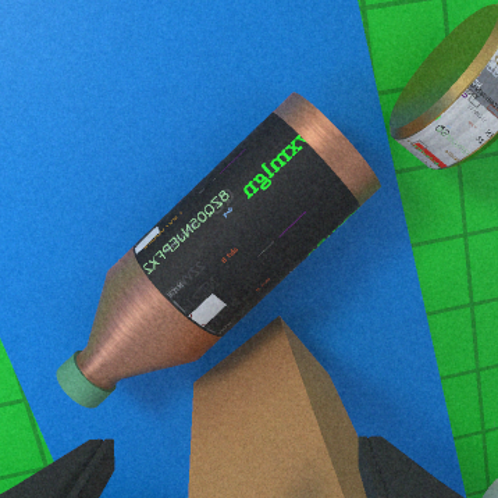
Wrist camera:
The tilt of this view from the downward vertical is 14°.
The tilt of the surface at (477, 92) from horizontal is 13°.
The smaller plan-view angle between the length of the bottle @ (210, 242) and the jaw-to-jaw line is 43°.
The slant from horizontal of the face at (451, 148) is 52°.
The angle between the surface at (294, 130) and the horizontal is 43°.
